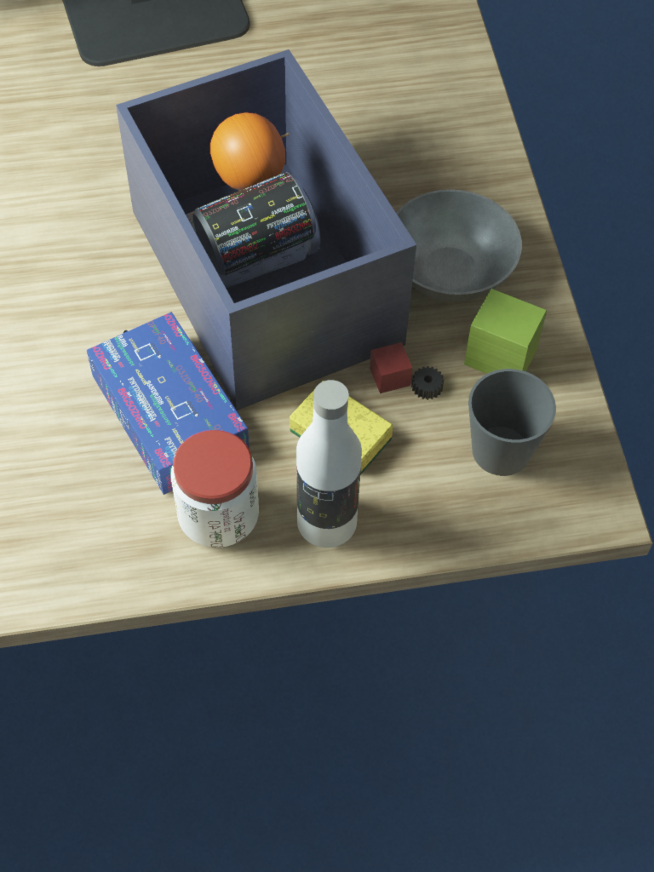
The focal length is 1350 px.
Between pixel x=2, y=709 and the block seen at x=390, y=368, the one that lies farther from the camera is pixel x=2, y=709.
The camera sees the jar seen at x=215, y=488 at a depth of 1.3 m.
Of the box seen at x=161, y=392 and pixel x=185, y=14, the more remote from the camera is pixel x=185, y=14.
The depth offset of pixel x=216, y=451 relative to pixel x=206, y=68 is -0.4 m.
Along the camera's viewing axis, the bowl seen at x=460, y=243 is 1.5 m out.
